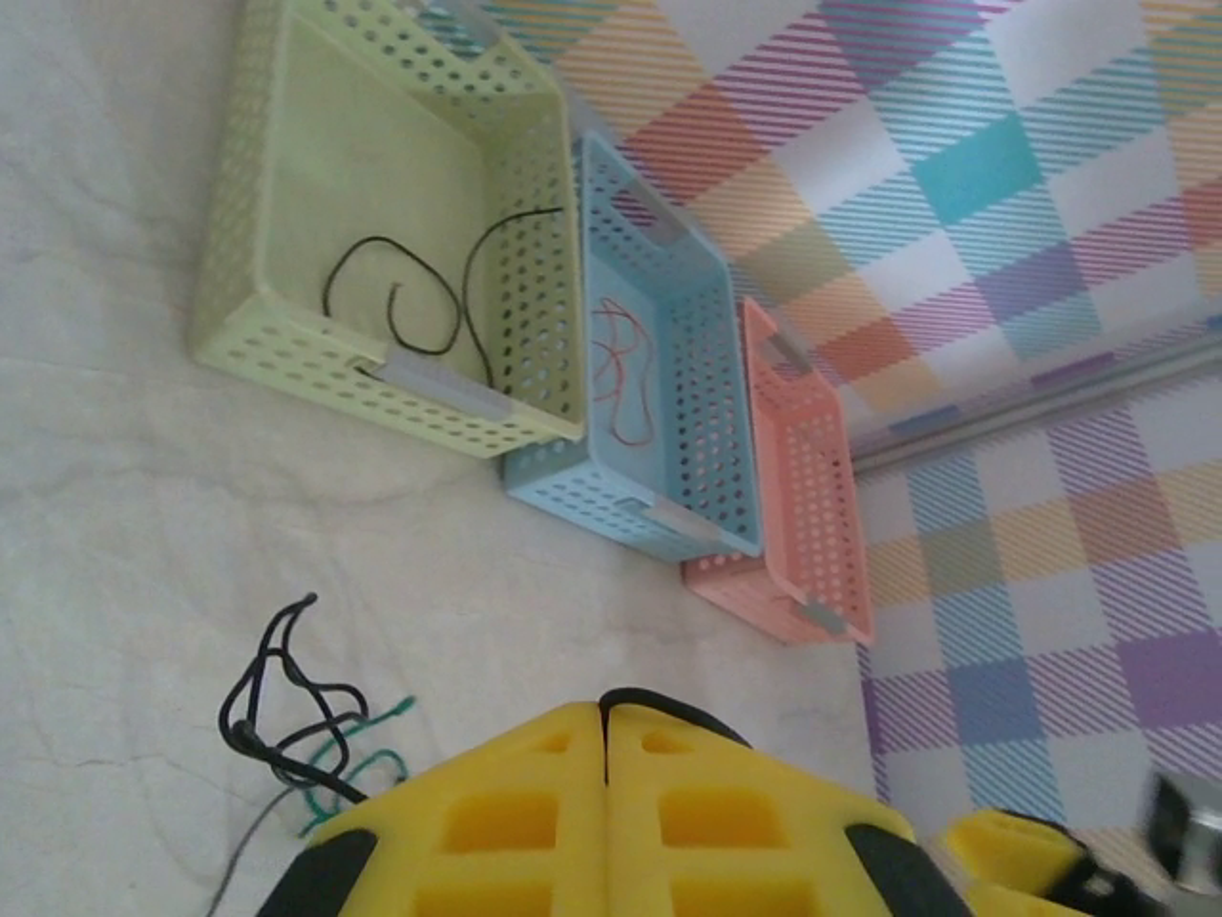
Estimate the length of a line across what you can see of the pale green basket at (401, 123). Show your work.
Actual span ~ 21.8 cm
Edge pixels: (215, 192), (577, 250)
Span in pixels = sqrt((577 - 215)**2 + (250 - 192)**2) = 367 px
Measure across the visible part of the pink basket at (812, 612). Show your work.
Actual span ~ 30.6 cm
Edge pixels: (778, 325), (778, 637)
Span in pixels = 637 - 325 = 312 px
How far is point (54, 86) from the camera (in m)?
0.34
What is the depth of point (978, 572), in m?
0.90
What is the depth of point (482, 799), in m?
0.07
